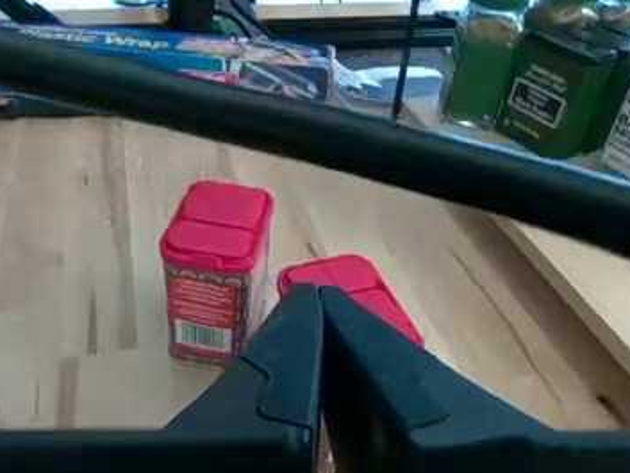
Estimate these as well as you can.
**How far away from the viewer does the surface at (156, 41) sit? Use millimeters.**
512 millimeters

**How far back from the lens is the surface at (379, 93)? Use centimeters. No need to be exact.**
58 centimeters

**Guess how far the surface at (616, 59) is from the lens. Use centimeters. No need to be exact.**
41 centimeters

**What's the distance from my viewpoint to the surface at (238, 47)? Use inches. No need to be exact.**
20 inches

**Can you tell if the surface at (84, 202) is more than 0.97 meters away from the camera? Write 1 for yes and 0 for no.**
0

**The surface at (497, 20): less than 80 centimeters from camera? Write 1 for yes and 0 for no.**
1

